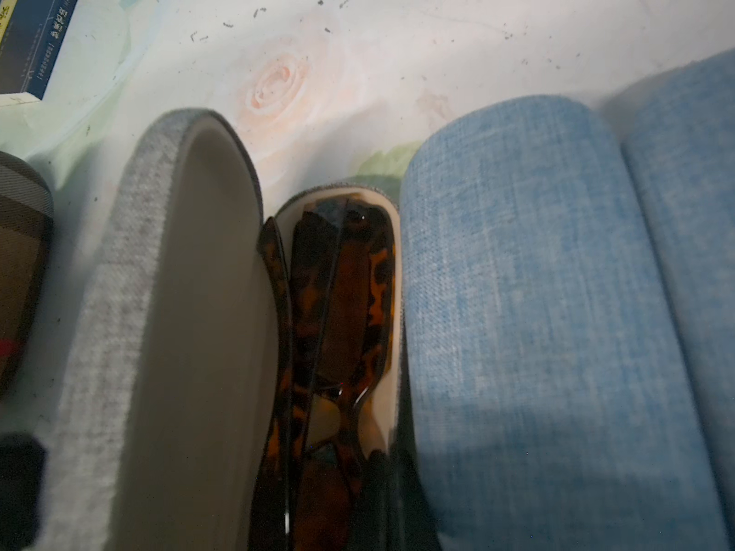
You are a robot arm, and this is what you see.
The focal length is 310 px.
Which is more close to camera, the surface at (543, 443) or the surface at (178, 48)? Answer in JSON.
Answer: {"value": "surface at (543, 443)"}
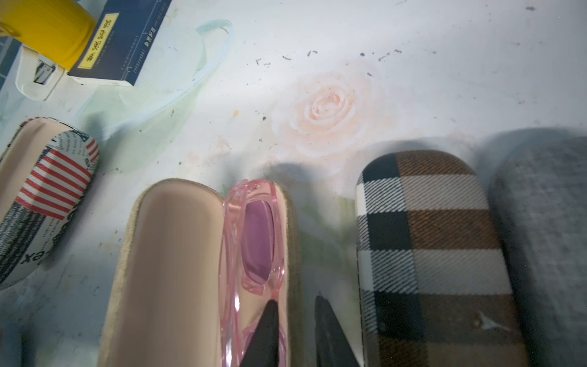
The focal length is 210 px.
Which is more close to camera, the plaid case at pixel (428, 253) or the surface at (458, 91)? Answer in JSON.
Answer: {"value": "plaid case at pixel (428, 253)"}
